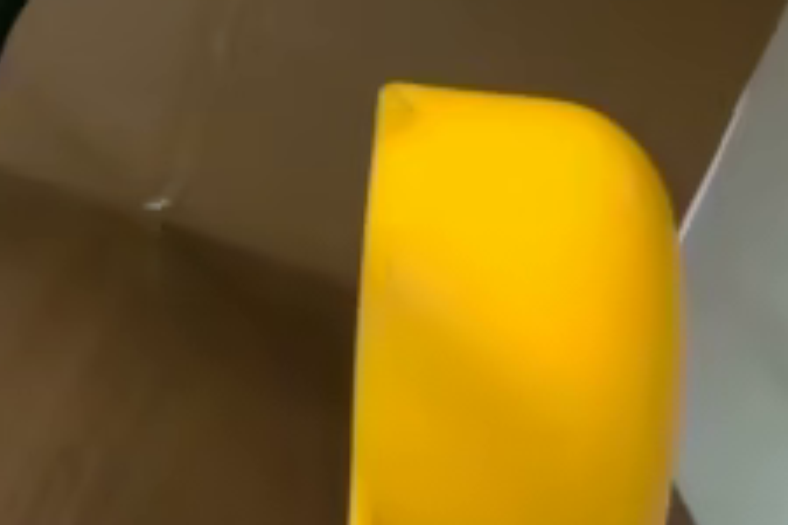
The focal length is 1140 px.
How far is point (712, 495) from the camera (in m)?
0.788
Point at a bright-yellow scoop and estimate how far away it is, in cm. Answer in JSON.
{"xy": [520, 253], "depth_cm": 10.6}
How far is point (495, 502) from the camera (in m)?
0.101
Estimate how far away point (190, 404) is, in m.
0.686
